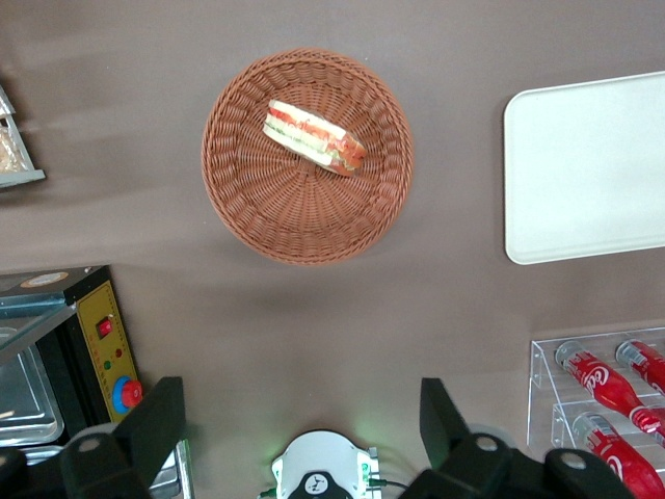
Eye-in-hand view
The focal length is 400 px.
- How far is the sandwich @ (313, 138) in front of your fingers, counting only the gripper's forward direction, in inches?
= 13.9
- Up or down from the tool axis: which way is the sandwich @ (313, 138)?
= up
